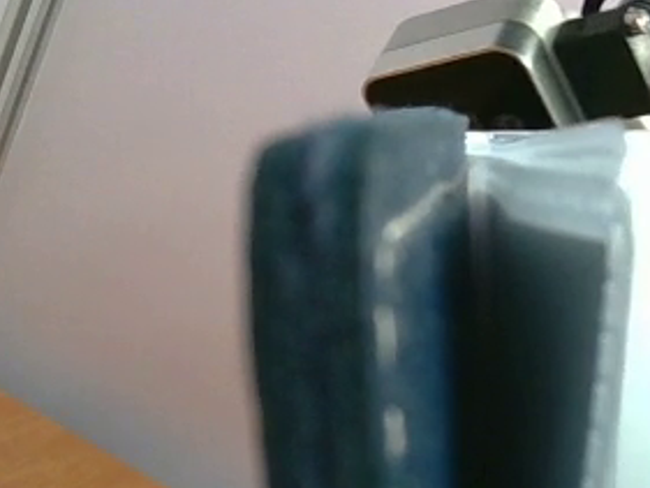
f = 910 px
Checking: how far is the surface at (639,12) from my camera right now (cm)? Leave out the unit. 17.9
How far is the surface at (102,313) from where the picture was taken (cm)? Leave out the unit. 88.4
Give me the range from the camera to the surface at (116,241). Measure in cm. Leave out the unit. 87.5
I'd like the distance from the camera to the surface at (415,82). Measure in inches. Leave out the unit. 7.7
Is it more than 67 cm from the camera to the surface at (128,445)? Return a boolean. True
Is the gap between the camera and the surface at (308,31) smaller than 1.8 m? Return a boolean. True
